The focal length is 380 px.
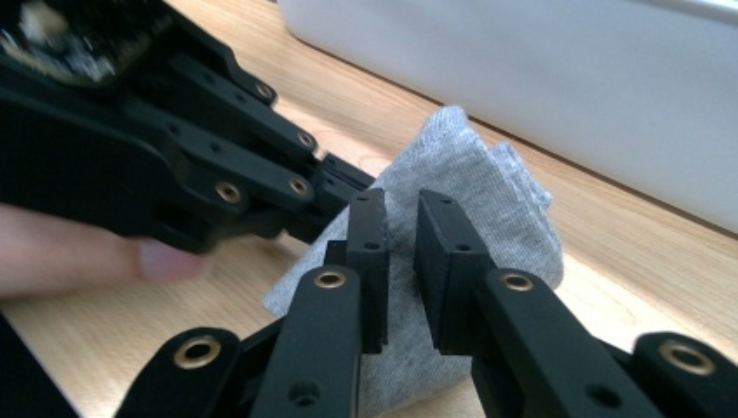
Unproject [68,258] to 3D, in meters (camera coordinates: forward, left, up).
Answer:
(0.096, 0.076, -0.013)

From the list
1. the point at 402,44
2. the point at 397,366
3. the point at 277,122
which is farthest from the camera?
the point at 402,44

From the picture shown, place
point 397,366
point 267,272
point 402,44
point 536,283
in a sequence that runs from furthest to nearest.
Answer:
1. point 402,44
2. point 267,272
3. point 397,366
4. point 536,283

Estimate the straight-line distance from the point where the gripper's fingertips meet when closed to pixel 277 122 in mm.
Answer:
53

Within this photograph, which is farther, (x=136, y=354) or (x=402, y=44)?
(x=402, y=44)

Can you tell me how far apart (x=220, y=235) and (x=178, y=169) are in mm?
20

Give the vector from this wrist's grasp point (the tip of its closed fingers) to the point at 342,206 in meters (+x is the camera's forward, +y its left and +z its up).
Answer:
(0.004, 0.017, 0.007)

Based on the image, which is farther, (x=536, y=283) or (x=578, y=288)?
(x=578, y=288)

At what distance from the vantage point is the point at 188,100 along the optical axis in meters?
0.11

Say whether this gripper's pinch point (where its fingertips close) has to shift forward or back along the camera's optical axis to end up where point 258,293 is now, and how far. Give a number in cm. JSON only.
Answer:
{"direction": "forward", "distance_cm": 2.8}

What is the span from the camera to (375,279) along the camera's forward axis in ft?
0.24

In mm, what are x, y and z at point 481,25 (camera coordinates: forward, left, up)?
(150, -45, 73)

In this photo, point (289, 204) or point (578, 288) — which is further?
point (578, 288)

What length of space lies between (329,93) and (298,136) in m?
0.09

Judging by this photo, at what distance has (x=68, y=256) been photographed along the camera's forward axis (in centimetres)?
9.5

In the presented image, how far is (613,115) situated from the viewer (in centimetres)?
14.3

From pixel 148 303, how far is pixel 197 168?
0.256 ft

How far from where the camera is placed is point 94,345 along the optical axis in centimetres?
13.1

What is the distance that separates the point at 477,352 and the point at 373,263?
27 millimetres

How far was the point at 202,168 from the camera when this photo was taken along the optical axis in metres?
0.09

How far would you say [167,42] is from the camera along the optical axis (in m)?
0.11

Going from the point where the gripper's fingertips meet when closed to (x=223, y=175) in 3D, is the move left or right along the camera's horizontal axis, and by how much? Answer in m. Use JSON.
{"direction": "left", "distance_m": 0.045}

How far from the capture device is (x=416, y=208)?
98 millimetres

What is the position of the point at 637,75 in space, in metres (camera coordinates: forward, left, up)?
(0.127, -0.091, 0.045)

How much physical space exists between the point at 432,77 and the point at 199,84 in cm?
11.4

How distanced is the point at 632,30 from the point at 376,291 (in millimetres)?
118

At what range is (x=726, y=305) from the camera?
0.441 ft
